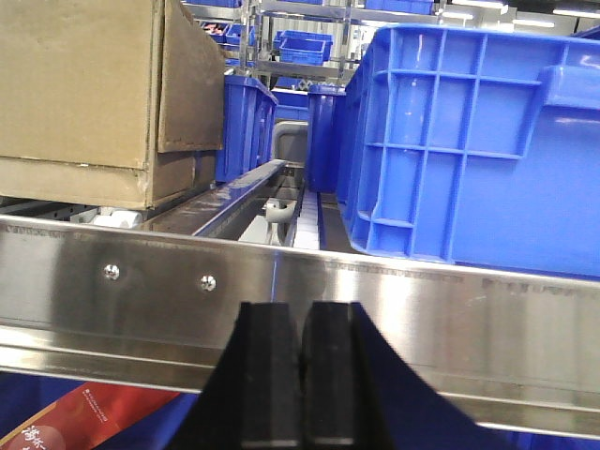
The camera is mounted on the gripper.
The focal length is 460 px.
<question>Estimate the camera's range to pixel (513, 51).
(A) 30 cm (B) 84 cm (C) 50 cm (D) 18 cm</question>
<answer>A</answer>
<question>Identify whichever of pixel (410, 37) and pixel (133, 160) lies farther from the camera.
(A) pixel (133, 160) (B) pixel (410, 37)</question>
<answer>A</answer>
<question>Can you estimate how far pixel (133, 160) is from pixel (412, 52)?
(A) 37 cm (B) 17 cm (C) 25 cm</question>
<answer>C</answer>
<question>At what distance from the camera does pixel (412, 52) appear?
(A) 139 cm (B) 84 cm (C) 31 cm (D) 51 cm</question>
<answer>C</answer>
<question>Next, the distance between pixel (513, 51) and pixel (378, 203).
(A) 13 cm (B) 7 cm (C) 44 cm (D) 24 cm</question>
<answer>A</answer>
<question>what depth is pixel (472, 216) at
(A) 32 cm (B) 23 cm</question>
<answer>A</answer>
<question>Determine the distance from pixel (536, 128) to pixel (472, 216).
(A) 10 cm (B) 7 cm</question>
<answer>B</answer>
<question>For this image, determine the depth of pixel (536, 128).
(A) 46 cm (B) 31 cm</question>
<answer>B</answer>
